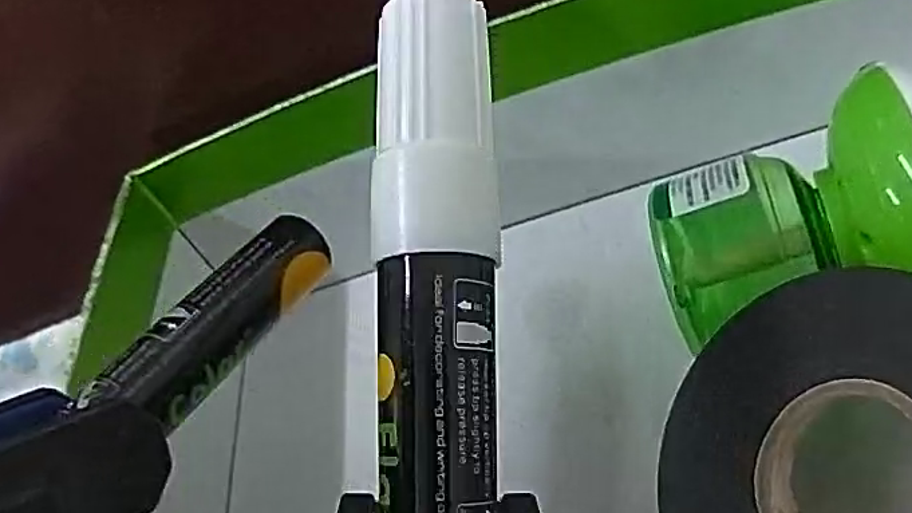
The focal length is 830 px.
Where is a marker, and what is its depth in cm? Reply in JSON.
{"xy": [430, 192], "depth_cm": 11.1}
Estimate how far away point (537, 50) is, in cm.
20.7
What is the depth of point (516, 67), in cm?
21.0
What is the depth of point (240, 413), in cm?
24.8
